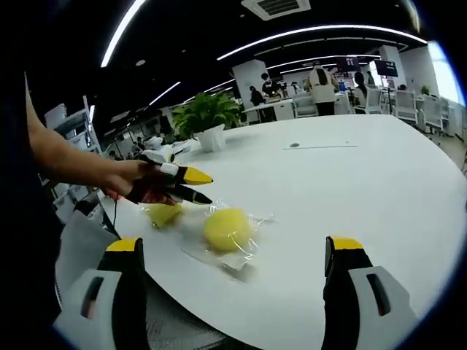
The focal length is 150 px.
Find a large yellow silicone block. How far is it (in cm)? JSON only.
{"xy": [228, 229], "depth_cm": 23.3}
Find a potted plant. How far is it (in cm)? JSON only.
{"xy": [197, 125], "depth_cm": 75.9}
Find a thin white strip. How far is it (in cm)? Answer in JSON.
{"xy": [176, 84], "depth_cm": 438.2}
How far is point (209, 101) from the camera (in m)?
0.715
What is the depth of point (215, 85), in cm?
534.7
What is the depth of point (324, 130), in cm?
62.3
